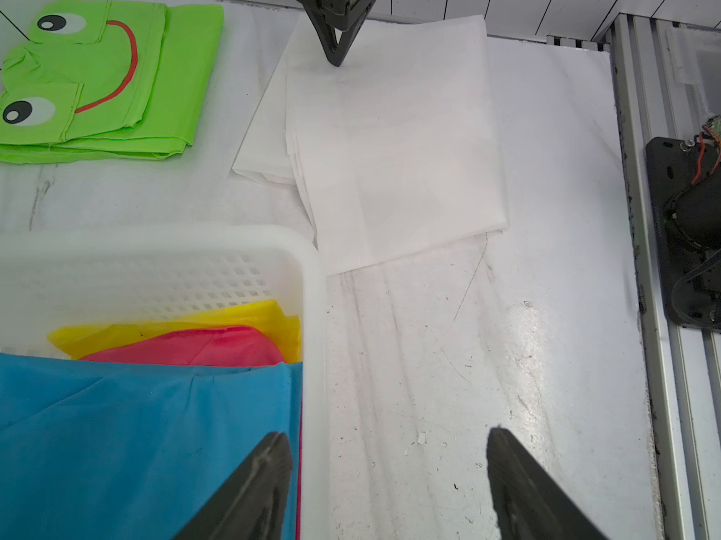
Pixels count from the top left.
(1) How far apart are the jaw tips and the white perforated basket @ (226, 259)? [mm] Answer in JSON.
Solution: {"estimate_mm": 158}
